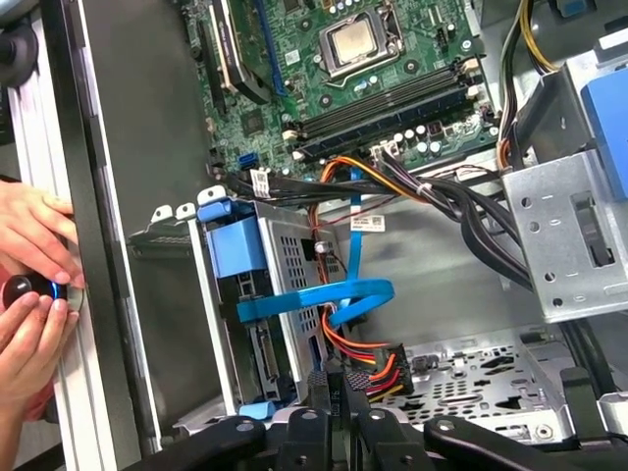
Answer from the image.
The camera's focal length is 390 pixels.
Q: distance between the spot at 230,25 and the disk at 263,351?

24.5 centimetres.

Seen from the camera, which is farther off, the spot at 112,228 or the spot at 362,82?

The spot at 362,82.

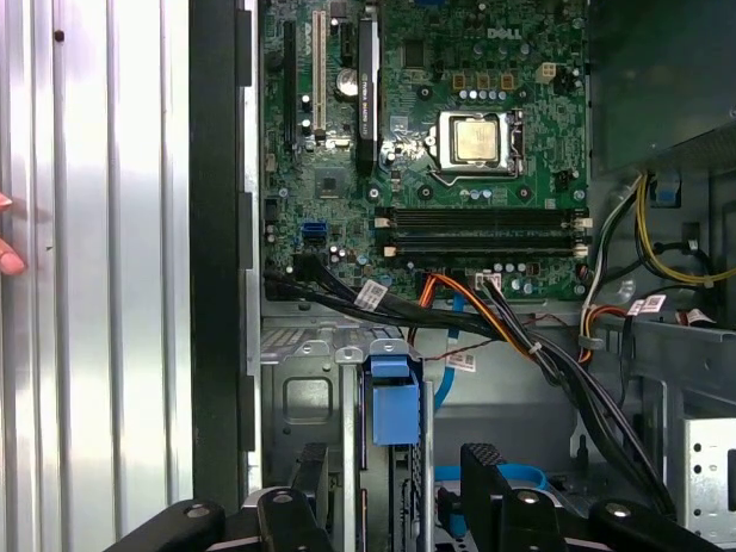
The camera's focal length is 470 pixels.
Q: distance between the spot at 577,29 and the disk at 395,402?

32.6 centimetres.

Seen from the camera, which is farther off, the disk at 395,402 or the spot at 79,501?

The spot at 79,501.

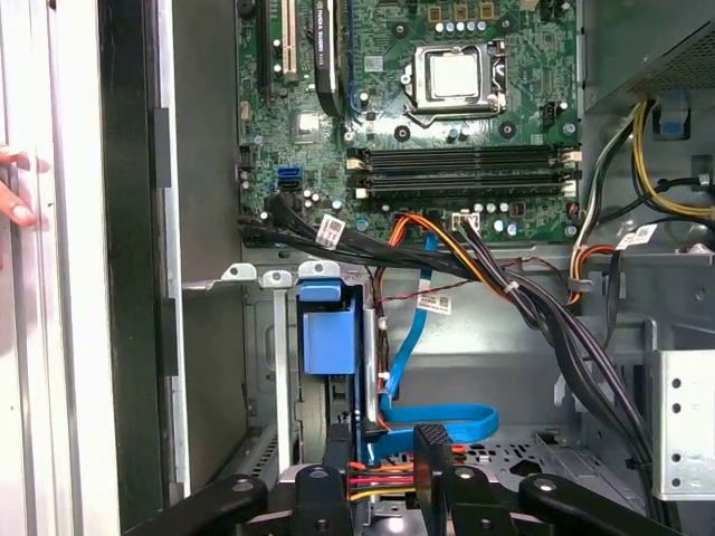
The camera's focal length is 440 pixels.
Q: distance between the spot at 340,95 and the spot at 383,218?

8.9 centimetres.

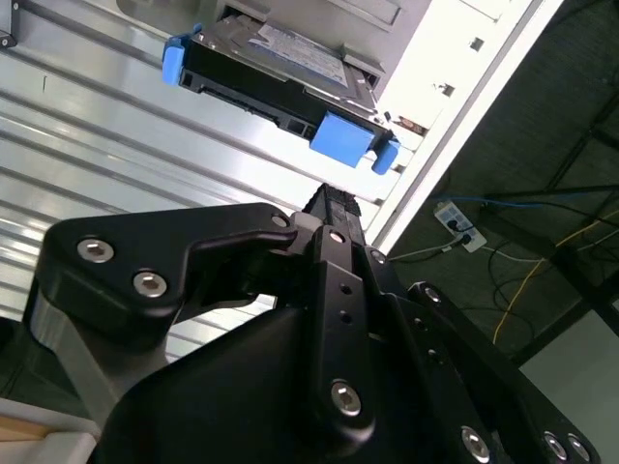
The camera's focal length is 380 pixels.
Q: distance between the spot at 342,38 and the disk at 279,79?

15.0 centimetres.

